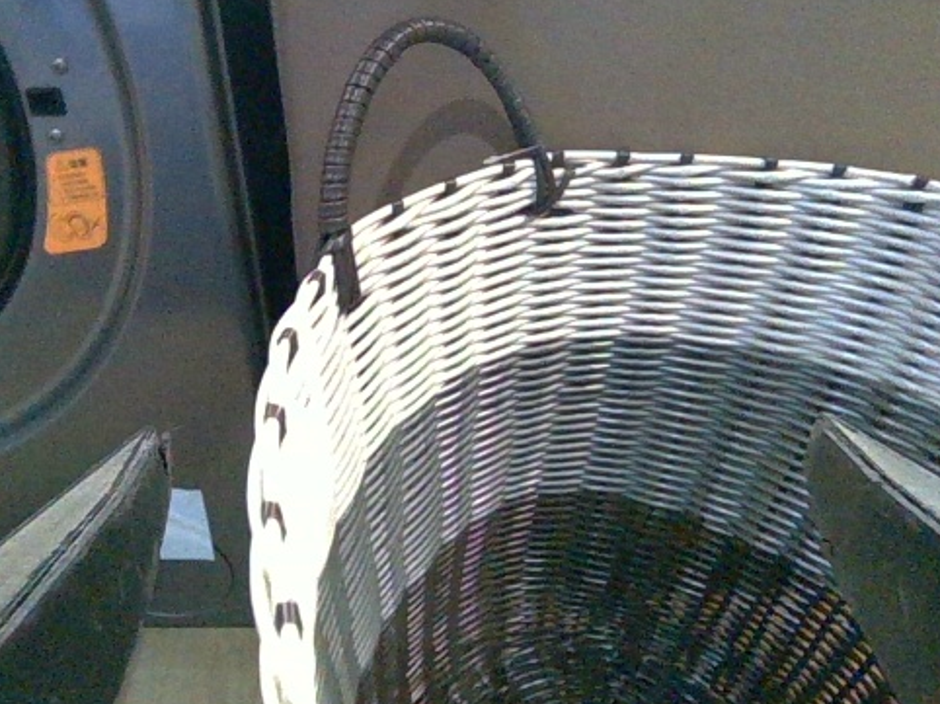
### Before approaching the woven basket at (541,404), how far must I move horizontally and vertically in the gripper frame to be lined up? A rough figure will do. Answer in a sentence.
Shift 7 cm to the right and 22 cm down.

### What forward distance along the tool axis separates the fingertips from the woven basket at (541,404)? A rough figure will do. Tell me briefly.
27 cm more.

